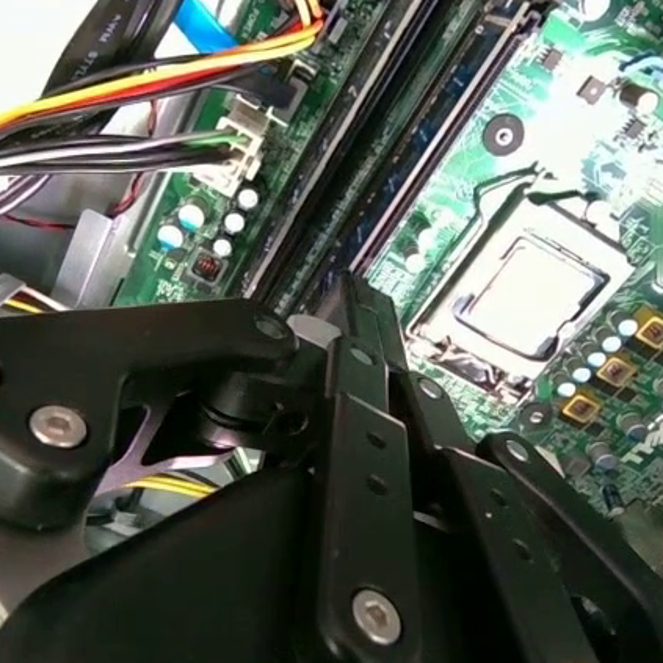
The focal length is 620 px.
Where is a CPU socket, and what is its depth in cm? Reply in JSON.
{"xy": [533, 273], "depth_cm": 19.9}
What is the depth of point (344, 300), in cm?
15.4
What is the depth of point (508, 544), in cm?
8.4
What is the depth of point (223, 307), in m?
0.11
